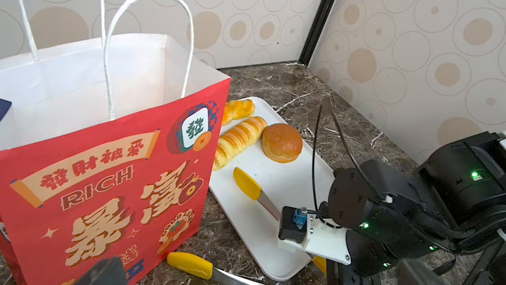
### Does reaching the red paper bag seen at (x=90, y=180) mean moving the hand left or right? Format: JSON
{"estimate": "left"}

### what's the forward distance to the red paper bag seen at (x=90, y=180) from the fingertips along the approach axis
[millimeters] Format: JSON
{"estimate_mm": 122}

